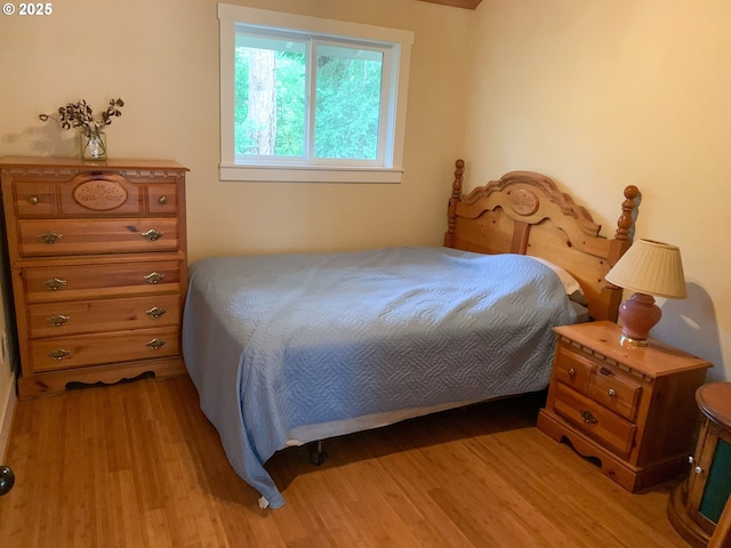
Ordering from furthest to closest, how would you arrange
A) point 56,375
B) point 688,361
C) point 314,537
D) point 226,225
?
point 226,225
point 56,375
point 688,361
point 314,537

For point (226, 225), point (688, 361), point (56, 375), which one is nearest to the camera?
point (688, 361)

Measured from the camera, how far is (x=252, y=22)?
3.12 meters

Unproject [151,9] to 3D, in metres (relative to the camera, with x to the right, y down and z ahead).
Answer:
(-1.15, -1.42, 2.89)

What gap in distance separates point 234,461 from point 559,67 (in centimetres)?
270

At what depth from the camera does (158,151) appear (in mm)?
3064

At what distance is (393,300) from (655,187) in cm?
137

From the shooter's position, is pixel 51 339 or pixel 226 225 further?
pixel 226 225

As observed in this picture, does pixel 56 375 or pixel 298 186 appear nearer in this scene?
pixel 56 375

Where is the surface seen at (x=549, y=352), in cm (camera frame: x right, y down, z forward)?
(91, 39, 266)

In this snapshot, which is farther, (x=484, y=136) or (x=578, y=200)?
(x=484, y=136)

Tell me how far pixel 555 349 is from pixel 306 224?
1.76m

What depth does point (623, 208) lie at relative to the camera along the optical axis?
2678mm

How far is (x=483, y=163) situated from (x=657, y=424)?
2.09 m

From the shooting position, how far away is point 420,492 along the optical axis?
2156 mm

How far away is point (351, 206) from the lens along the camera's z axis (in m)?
3.68

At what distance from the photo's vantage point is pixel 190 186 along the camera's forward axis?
3201mm

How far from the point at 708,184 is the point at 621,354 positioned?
84cm

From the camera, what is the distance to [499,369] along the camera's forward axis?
253 cm

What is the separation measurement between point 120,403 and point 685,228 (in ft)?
9.28

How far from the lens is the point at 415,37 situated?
360cm

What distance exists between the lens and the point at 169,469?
220cm

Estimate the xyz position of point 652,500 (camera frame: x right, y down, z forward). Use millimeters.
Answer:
(1174, 927, 2197)
